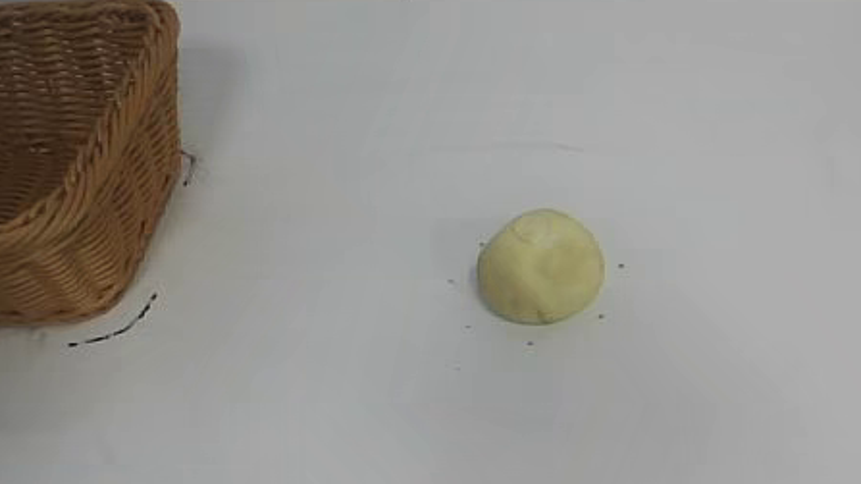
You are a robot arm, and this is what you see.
the pastry, width
A) 11.8 cm
B) 40.9 cm
C) 6.4 cm
D) 22.0 cm

C

Depth reading at the basket?
A) 57.7 cm
B) 118.8 cm

A

How far does the camera sit from the pastry?
A) 74.6 cm
B) 46.8 cm

B

